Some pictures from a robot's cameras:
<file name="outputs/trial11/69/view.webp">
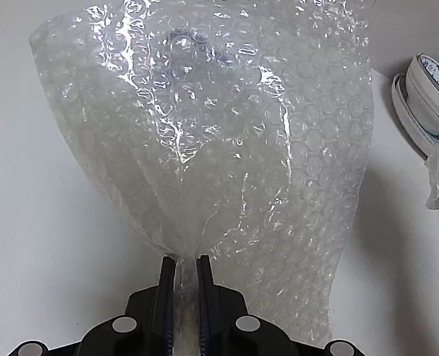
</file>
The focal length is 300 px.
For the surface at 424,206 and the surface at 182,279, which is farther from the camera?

surface at 424,206

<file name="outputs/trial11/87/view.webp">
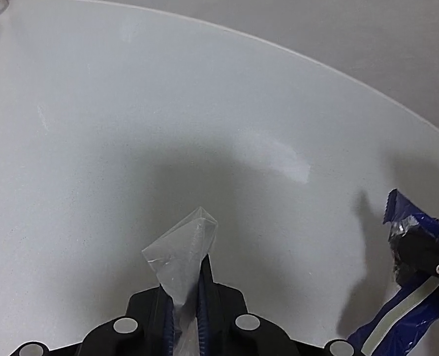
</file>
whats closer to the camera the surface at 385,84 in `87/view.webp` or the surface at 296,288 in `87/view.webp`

surface at 296,288 in `87/view.webp`

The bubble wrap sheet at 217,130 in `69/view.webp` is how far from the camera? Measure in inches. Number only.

5.3

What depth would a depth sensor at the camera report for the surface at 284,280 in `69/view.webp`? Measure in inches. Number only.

5.5

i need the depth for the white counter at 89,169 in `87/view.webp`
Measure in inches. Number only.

7.9

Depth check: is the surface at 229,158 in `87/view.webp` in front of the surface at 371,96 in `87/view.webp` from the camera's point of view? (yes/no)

yes

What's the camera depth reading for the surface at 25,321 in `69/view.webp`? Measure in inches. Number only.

7.0

